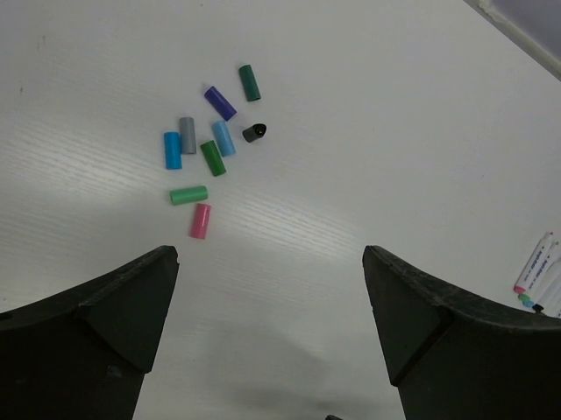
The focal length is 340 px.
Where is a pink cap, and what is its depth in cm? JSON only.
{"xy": [199, 225], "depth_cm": 29.6}
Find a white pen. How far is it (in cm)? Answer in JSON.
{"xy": [538, 255], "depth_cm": 49.3}
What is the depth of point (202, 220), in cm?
29.6
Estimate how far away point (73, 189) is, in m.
0.260
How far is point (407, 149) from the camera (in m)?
0.390
